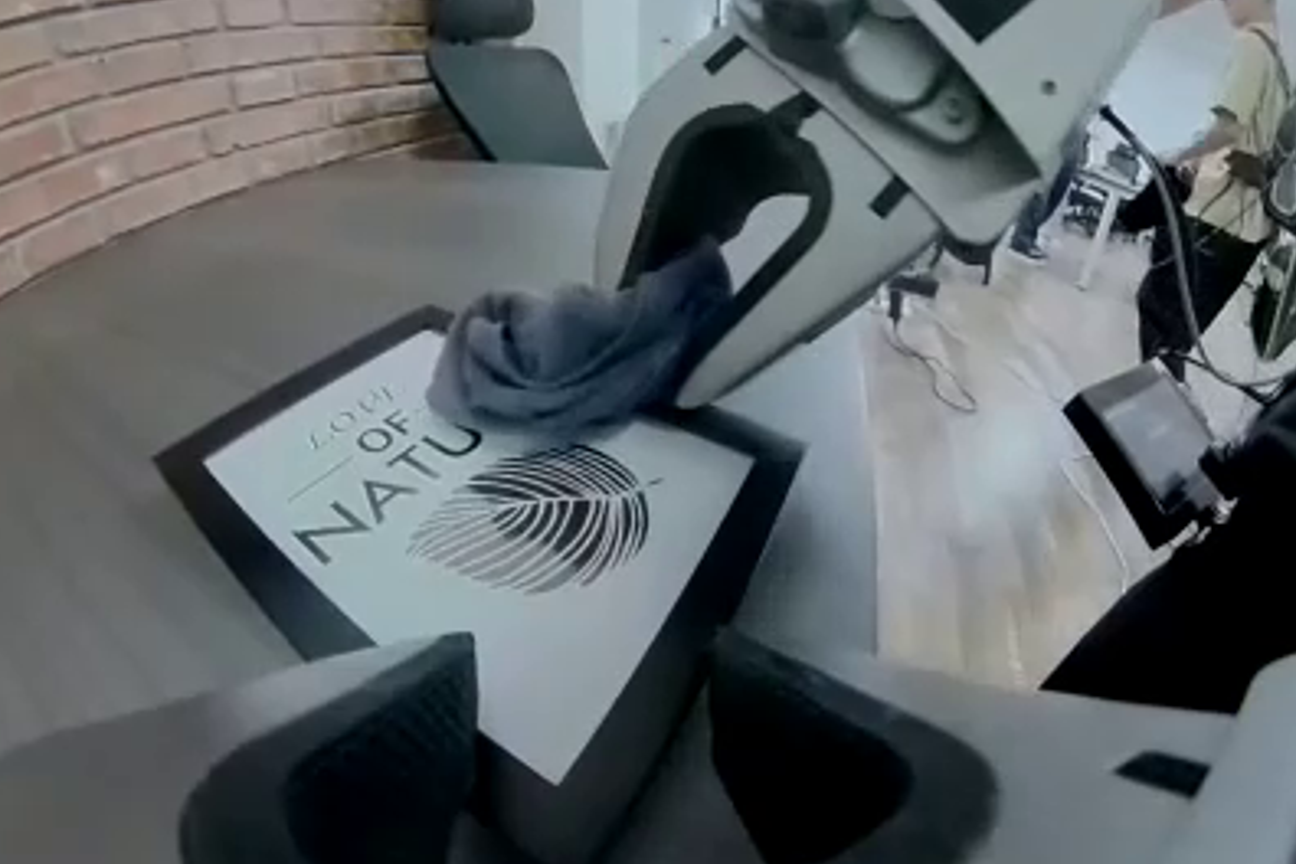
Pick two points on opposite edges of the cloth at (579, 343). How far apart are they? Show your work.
Physical size ≈ 4.5 cm
Endpoints: (565, 287), (601, 427)
Apparent size = sqrt((601 - 565)^2 + (427 - 287)^2) = 145 px
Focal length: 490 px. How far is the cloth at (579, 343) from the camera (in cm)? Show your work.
Depth = focal length * physical size / apparent size = 490 * 4.5 / 145 = 15.2 cm
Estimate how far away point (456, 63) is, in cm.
80.9
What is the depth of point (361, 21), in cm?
71.9
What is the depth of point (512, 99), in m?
0.926
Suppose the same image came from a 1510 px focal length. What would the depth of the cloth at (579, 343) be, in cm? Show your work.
Depth = focal length * physical size / apparent size = 1510 * 4.5 / 145 = 46.9 cm
